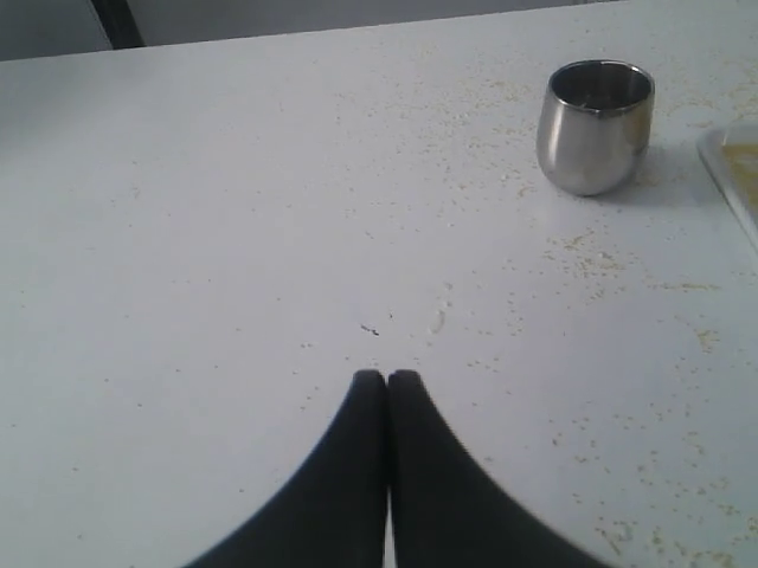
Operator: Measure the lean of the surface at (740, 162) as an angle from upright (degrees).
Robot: 86
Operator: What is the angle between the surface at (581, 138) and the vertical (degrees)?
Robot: 3
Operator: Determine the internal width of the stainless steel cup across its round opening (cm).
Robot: 6
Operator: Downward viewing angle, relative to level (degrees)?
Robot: 47
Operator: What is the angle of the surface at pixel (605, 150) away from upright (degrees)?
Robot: 3
